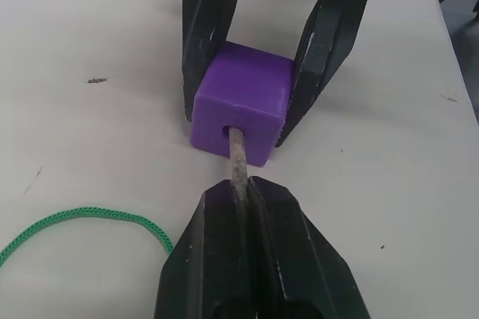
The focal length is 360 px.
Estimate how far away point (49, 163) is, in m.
0.129
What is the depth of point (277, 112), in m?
0.123
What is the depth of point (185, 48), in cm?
13.0
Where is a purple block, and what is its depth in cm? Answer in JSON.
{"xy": [242, 103], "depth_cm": 12.3}
